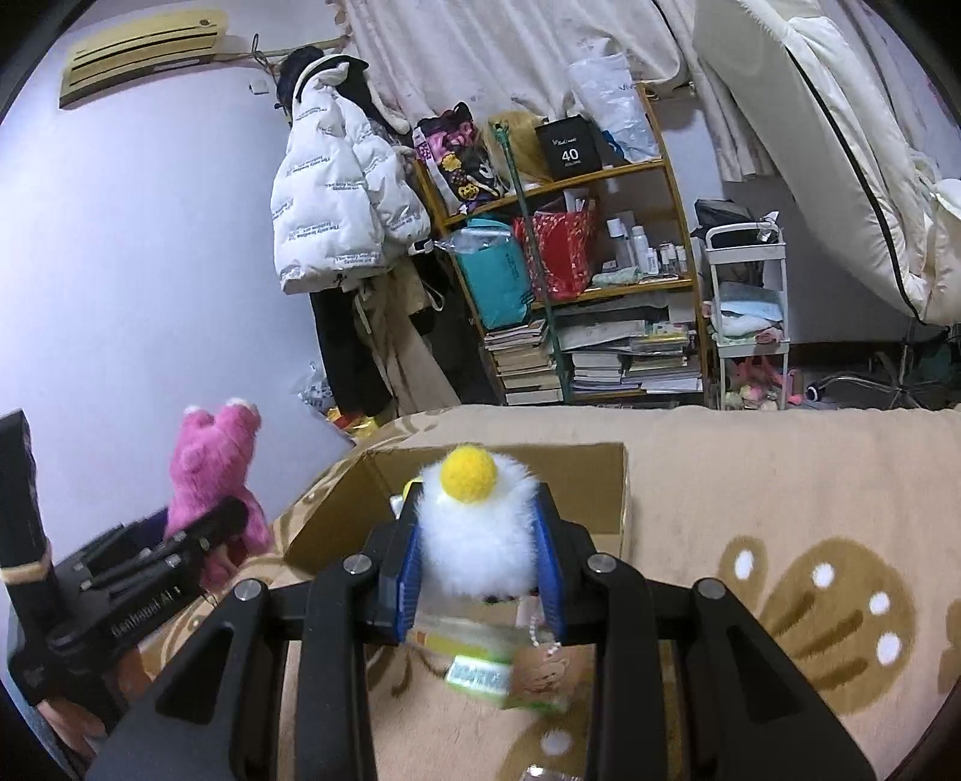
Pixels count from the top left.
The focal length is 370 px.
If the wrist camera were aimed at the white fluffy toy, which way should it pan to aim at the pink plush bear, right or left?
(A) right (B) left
B
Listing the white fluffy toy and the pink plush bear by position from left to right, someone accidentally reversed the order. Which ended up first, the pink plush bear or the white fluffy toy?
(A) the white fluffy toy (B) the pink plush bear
A
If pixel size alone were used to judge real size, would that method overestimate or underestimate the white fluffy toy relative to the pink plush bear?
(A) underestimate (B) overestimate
B
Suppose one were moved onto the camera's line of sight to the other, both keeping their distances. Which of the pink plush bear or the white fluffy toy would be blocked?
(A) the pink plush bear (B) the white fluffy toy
A
